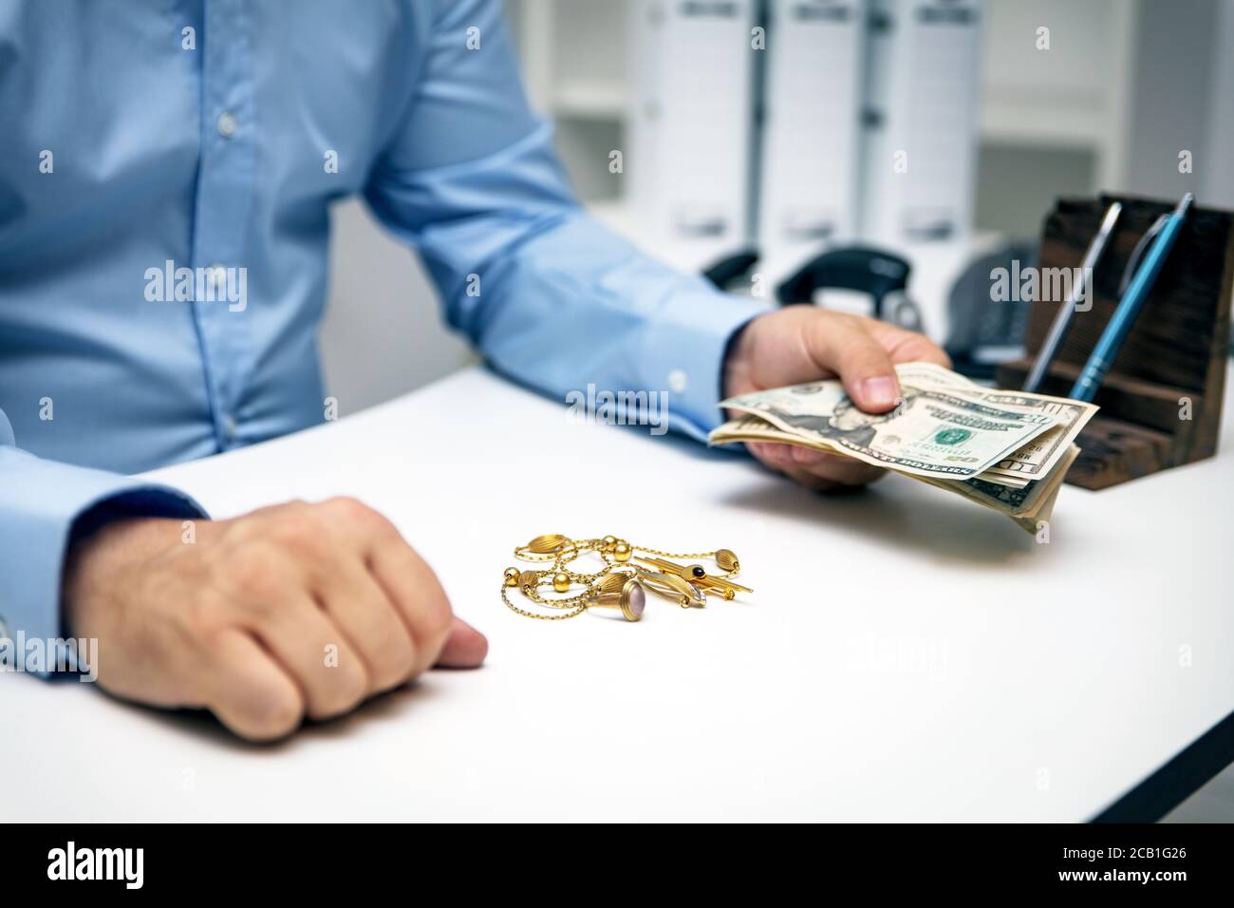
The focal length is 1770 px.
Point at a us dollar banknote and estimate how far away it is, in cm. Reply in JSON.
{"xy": [980, 485], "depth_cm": 72.6}
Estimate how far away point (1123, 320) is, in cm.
81.3
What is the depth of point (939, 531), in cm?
74.3
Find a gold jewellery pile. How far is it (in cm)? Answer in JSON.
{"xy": [615, 577], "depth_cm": 68.5}
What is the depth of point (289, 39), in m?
0.88
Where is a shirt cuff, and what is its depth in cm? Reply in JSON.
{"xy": [694, 352], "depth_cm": 85.9}
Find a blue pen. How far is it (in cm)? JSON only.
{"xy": [1130, 307], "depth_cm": 81.2}
